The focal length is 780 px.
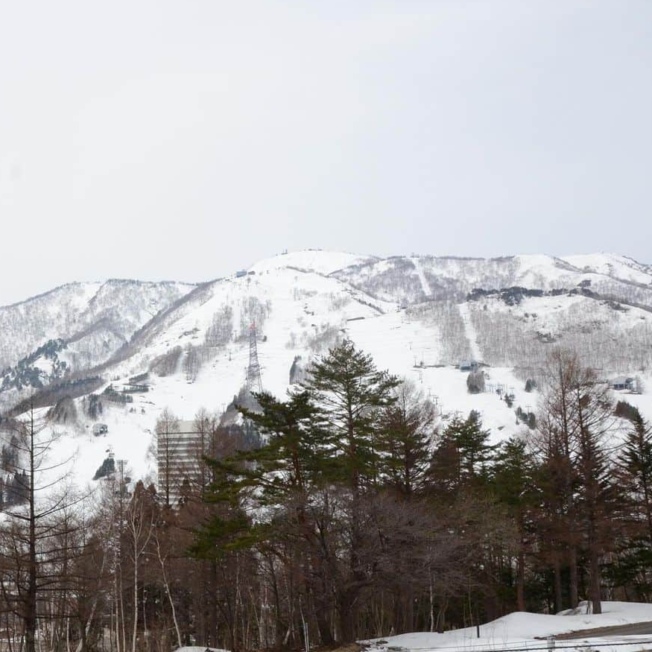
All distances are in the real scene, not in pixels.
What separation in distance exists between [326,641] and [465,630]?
5.78 m

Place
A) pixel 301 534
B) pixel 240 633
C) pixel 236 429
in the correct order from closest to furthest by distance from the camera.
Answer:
pixel 301 534
pixel 240 633
pixel 236 429

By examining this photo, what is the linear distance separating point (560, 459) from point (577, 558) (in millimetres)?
11863

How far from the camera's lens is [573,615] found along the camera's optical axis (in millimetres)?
33697

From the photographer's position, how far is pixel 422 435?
38.2 meters

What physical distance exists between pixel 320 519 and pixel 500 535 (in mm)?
11862

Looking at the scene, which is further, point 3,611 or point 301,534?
point 301,534

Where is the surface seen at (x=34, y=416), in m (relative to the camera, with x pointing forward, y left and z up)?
(30.02, 11.24, -3.54)

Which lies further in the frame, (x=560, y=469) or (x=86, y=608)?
(x=86, y=608)

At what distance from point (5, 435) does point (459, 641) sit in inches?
711

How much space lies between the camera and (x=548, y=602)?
180 feet

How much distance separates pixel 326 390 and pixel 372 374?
95.9 inches

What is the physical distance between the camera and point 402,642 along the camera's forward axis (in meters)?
29.0

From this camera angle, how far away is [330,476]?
104 feet

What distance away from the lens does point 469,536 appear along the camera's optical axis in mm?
34933

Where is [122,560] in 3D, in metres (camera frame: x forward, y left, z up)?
(48.89, 12.87, -14.90)

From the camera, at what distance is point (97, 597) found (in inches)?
1818

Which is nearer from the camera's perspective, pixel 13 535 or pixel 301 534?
pixel 13 535

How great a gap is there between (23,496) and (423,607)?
99.7 ft

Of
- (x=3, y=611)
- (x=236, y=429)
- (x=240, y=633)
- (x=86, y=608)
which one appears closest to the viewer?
(x=3, y=611)

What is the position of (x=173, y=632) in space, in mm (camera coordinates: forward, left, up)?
(63027, 12447, -25188)

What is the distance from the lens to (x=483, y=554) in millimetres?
40217

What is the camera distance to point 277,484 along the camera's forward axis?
31.5 m
